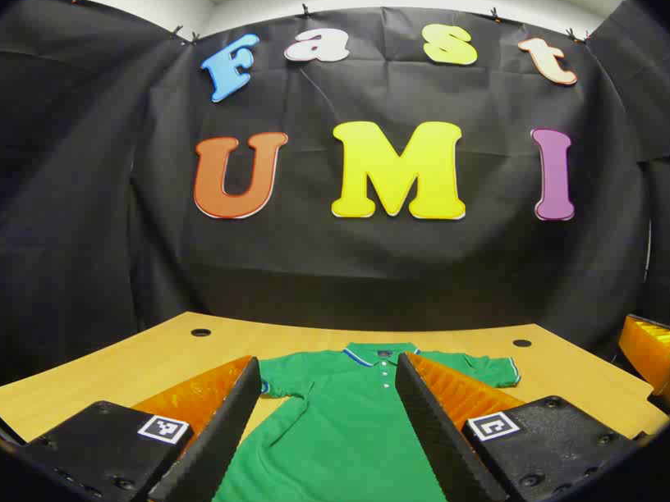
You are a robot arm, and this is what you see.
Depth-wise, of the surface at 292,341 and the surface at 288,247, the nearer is the surface at 292,341.
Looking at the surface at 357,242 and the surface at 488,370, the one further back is the surface at 357,242.
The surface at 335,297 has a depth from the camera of 0.67 meters.
